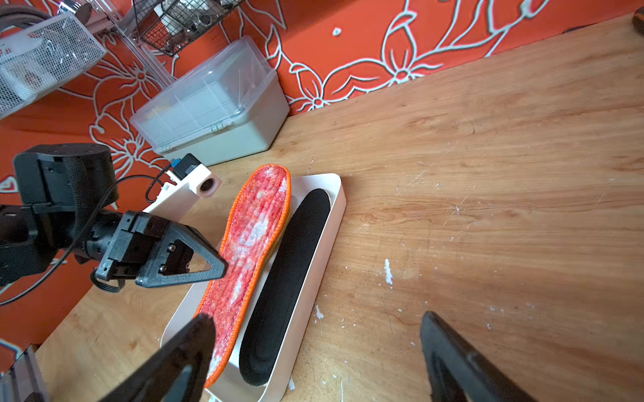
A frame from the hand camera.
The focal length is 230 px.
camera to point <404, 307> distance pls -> 22.1 cm.
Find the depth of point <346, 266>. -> 27.7 cm.
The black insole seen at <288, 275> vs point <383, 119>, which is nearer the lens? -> The black insole seen at <288, 275>.
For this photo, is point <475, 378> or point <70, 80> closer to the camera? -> Point <475, 378>.
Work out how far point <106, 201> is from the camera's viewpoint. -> 26.3 cm.
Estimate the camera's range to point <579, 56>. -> 31.2 cm.
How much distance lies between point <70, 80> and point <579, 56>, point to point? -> 99.1 cm.
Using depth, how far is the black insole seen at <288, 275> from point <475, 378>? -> 23.2 cm.
